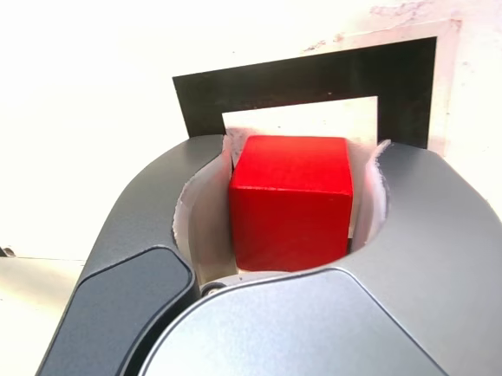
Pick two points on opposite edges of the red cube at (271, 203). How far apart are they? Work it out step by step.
Real span ≈ 3.9 cm
Edge pixels: (228, 202), (351, 205)
Span in pixels = √((351 − 228)² + (205 − 202)²) = 123 px
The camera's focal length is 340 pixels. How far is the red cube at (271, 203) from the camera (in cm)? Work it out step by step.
Distance from the camera = focal length × real span / span in pixels = 340 × 3.9 / 123 = 10.8 cm
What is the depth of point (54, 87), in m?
0.159
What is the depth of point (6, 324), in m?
0.309
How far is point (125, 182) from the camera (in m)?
0.180
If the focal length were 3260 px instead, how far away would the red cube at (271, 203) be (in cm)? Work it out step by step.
Distance from the camera = focal length × real span / span in pixels = 3260 × 3.9 / 123 = 103.4 cm
